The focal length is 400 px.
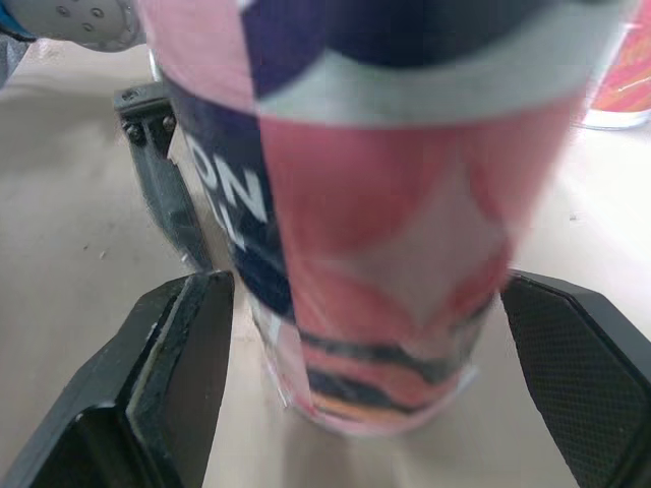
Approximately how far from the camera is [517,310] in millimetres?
89

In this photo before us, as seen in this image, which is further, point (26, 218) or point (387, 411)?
point (26, 218)

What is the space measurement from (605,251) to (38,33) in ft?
1.007

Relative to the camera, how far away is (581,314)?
0.071m

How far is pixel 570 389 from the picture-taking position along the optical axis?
7.3 cm

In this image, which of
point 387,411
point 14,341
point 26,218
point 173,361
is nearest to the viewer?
point 173,361

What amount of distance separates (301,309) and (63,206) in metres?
0.153

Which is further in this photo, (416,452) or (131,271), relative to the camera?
(131,271)

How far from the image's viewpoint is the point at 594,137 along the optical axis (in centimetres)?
21.8

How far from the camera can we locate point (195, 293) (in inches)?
2.92

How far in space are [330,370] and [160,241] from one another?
4.17 inches

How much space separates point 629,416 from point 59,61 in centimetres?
37.2

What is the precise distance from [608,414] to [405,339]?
0.112 ft

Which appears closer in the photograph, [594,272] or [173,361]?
[173,361]

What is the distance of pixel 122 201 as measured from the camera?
17.7 centimetres

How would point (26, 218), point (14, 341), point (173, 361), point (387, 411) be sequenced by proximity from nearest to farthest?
point (173, 361) < point (387, 411) < point (14, 341) < point (26, 218)

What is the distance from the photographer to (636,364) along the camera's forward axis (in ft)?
0.197

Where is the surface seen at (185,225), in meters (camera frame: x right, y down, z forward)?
(-0.051, -0.008, 0.145)

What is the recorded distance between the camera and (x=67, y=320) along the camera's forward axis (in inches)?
5.21

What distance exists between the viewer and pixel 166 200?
0.478 ft

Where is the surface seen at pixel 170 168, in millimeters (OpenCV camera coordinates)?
(-61, -30, 154)

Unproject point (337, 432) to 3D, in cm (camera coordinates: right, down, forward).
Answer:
(0.3, 5.0, 10.7)
